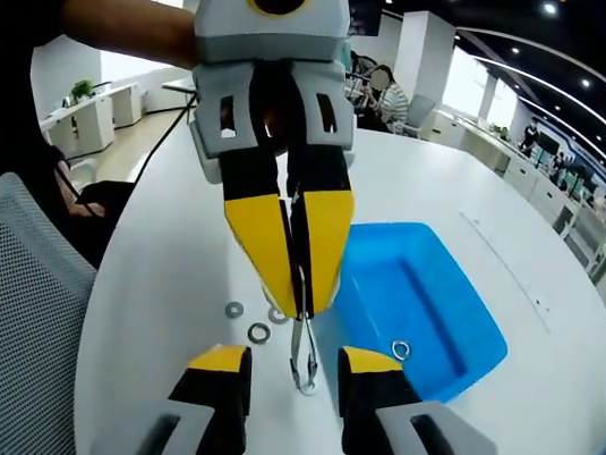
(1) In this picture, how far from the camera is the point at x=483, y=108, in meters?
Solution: Roughly 3.90 m.
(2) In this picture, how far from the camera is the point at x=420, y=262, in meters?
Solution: Roughly 0.24 m.
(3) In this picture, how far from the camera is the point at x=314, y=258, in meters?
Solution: Roughly 0.09 m.
